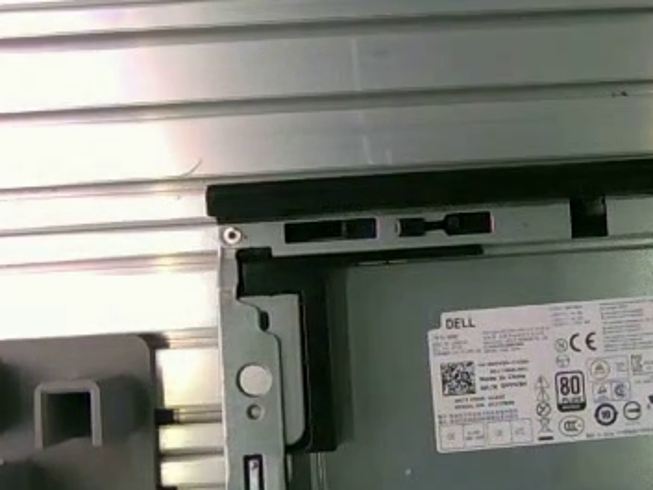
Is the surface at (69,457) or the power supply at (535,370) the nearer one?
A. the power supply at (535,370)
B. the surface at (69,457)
A. the power supply at (535,370)
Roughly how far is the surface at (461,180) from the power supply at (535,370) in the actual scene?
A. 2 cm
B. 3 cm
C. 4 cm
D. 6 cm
D. 6 cm
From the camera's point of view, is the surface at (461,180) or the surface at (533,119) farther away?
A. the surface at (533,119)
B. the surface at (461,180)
A. the surface at (533,119)
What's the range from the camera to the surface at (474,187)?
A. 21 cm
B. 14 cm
A. 21 cm
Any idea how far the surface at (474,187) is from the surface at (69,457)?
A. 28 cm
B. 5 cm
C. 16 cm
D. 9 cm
A. 28 cm
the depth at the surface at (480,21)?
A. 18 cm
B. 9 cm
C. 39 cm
C. 39 cm
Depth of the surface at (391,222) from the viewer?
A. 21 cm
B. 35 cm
A. 21 cm
